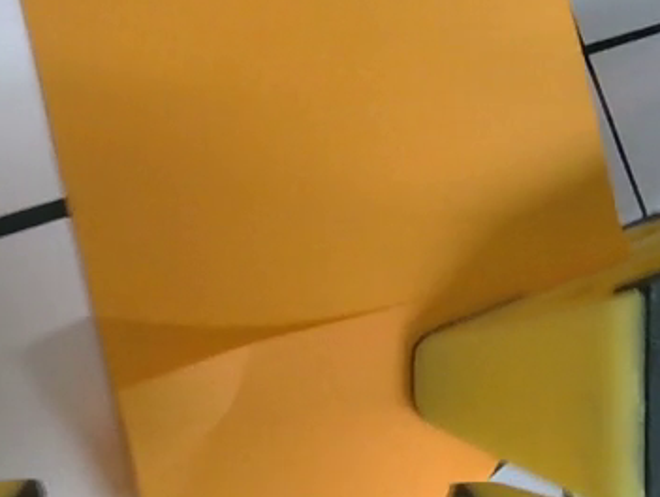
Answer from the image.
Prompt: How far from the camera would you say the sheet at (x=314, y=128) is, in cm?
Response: 14.1 centimeters

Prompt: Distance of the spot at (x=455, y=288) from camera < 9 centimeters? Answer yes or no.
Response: no

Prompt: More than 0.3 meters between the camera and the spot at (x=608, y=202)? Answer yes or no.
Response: no

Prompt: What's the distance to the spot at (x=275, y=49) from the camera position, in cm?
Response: 14.1 centimeters

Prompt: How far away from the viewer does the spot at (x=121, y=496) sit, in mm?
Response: 137 millimeters

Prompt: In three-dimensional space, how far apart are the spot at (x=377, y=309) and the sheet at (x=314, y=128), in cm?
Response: 3.6 centimeters

